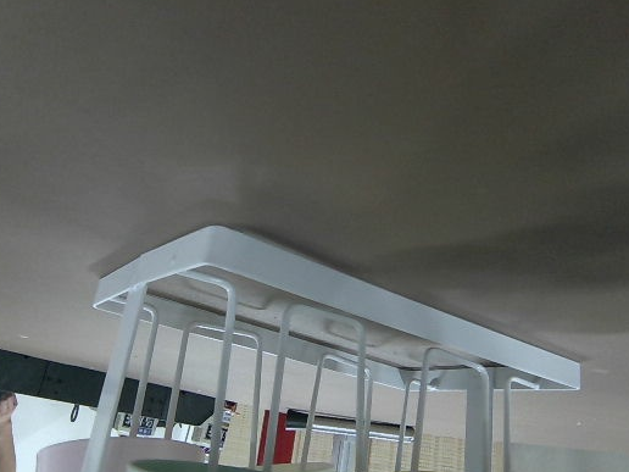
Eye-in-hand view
Tell me if the surface at (x=408, y=53) is nearer to the camera than 5 centimetres. (yes/no)
No

The surface at (x=126, y=327) is how far from the surface at (x=401, y=320)?
11.4 centimetres

what depth is the surface at (x=489, y=243) at
17.6 centimetres

Work out whether the surface at (x=373, y=20) or the surface at (x=126, y=327) is the more distant one.
The surface at (x=126, y=327)

